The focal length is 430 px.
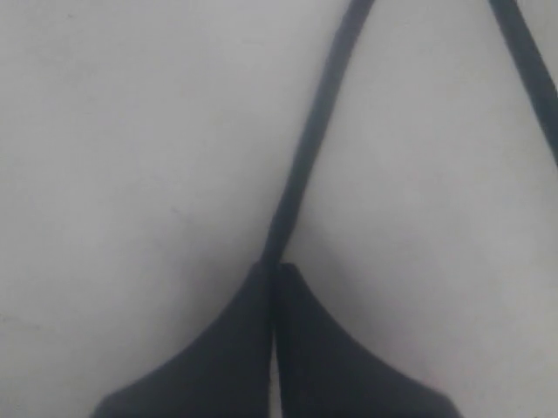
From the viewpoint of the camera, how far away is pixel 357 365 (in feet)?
0.223

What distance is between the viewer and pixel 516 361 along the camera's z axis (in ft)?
0.443

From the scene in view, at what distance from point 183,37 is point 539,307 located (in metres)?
0.140

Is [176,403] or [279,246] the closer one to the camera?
[176,403]

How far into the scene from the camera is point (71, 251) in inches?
5.09

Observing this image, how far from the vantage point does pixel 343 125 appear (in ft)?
0.450

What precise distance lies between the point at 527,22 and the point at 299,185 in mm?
91

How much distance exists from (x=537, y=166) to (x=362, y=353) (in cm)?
10.2

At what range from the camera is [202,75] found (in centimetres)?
13.4

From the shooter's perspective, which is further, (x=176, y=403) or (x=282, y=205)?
(x=282, y=205)

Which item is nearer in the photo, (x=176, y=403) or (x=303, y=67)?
(x=176, y=403)

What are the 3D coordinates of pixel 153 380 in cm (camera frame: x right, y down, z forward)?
(-1.8, 2.7, 6.1)

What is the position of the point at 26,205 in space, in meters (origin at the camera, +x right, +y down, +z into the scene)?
(-0.075, 0.005, 0.129)

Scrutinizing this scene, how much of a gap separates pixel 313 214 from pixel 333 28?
0.060 meters

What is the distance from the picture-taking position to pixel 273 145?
0.135 meters

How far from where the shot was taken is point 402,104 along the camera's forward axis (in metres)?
0.139

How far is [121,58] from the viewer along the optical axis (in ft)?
0.437

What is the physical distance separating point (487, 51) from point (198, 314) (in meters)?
0.125

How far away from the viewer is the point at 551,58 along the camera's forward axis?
140mm

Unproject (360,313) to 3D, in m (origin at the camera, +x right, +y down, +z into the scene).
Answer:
(0.026, 0.038, 0.133)

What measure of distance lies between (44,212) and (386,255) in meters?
0.105
